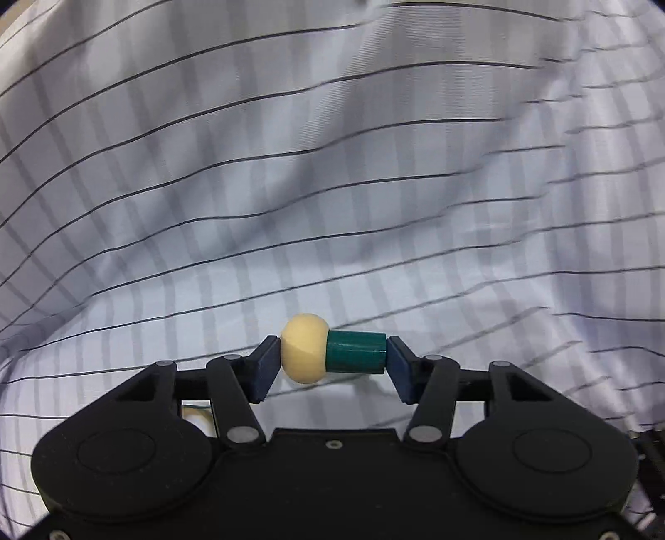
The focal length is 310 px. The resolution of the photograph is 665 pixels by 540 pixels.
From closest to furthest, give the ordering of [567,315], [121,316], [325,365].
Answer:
1. [325,365]
2. [567,315]
3. [121,316]

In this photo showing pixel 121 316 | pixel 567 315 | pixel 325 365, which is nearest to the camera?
pixel 325 365

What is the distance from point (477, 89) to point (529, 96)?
0.197 feet

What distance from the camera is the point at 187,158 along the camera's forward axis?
0.204 meters

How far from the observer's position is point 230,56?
161 millimetres

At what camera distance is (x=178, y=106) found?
0.174 meters

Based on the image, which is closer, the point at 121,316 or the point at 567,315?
the point at 567,315

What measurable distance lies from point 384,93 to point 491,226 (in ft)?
0.519

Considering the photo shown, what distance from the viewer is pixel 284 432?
0.200 feet

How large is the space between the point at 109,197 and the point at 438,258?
0.292m

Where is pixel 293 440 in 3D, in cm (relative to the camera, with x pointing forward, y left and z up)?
(5.9, 0.9, -3.7)

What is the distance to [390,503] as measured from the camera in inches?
1.63

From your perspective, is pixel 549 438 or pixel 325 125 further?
pixel 325 125

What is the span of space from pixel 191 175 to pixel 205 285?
0.098 metres

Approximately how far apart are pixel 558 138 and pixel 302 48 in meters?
0.226

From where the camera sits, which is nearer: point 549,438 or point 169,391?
point 549,438

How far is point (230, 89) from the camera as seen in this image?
0.583ft

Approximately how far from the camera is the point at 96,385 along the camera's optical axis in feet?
0.659

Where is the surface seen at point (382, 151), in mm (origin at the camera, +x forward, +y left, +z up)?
(218, -36, 88)

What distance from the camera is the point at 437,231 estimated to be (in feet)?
0.898

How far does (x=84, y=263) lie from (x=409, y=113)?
311mm

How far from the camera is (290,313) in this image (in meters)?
0.247

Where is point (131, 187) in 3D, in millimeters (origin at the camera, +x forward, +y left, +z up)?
(202, 162, 66)
